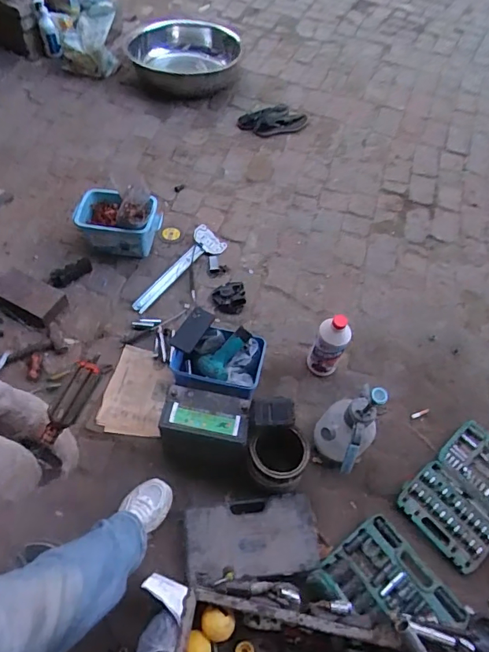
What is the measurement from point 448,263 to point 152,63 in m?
1.701

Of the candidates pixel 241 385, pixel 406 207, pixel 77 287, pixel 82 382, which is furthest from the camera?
pixel 406 207

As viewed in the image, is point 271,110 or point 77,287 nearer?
point 77,287

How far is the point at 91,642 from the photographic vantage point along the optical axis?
3.526ft

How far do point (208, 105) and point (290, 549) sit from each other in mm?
1973

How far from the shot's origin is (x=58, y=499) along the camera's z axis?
47.98 inches

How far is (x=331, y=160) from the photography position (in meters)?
2.037

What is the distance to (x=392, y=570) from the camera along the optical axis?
3.676ft

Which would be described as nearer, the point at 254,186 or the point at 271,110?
the point at 254,186

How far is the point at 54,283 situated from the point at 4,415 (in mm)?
1339

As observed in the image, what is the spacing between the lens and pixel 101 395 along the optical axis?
4.564 feet

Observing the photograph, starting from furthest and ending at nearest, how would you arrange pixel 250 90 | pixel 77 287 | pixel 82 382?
pixel 250 90, pixel 77 287, pixel 82 382

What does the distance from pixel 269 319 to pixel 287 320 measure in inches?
2.45

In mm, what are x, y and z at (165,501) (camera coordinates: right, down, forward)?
(-203, 451, 1187)

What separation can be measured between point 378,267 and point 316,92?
1.264 metres

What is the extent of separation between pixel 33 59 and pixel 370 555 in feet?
8.203

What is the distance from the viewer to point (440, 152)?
2067 millimetres

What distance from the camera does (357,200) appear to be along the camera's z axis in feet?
6.128

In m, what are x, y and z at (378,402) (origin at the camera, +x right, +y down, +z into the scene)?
(0.295, 0.168, 1.014)

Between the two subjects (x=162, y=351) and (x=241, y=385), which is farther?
(x=162, y=351)

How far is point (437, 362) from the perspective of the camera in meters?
1.488

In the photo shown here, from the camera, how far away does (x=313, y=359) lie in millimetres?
1404

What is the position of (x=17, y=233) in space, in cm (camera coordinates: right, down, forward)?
(-80.8, -33.1, 164.4)
